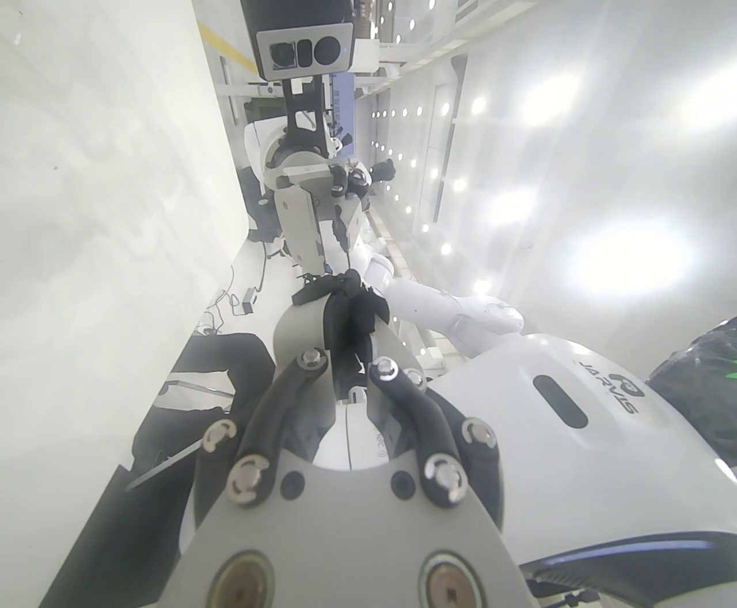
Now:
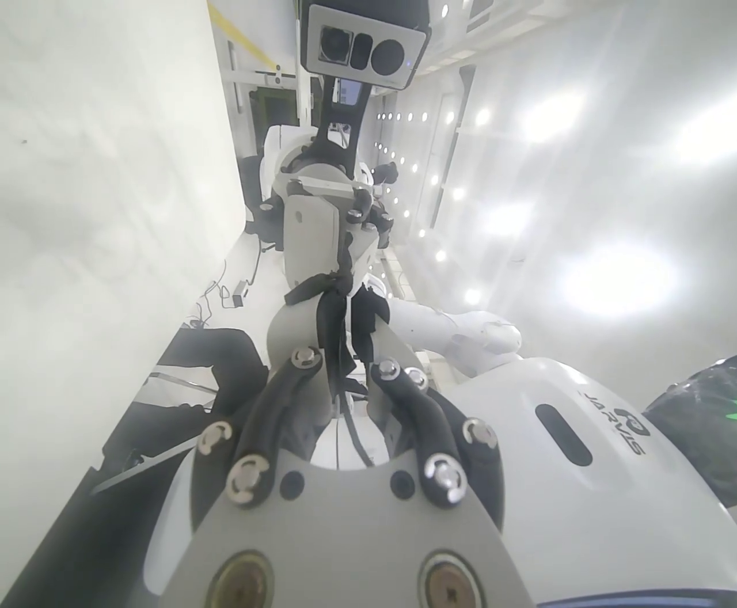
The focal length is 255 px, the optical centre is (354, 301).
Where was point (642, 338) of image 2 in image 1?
[660, 317]
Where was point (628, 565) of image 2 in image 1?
[624, 516]
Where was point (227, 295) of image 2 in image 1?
[237, 303]
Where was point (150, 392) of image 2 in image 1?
[171, 399]
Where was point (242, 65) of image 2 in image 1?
[235, 79]
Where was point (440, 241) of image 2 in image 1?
[445, 234]
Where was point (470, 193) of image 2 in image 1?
[471, 184]
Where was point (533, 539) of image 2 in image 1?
[534, 499]
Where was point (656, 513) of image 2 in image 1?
[650, 467]
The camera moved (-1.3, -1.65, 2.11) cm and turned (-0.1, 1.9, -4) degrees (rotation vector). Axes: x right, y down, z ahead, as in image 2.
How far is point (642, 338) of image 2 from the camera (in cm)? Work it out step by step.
In image 1: (660, 317)
Lens distortion: small
Without the rotation = (660, 317) rotated by (0.1, -1.9, 4) degrees = (638, 336)
Disparity in x = 638 - 642 = -4 px, too small to triangulate
Depth by eye ≈ 317.8 cm
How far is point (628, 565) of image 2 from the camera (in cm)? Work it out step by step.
In image 1: (624, 516)
Lens distortion: small
Without the rotation = (624, 516) rotated by (0.1, -1.9, 4) degrees = (591, 526)
Disparity in y = 526 - 565 = -39 px
Pixels from centre = 526 - 301 = 225 px
Depth = (focal length × move down - pixels from centre × move ahead) / disparity = (255 × (-1.65) - 225 × 2.11) / (-39) = (-420.75 - 474.75) / (-39) = -895.5 / (-39) = 23.0 cm
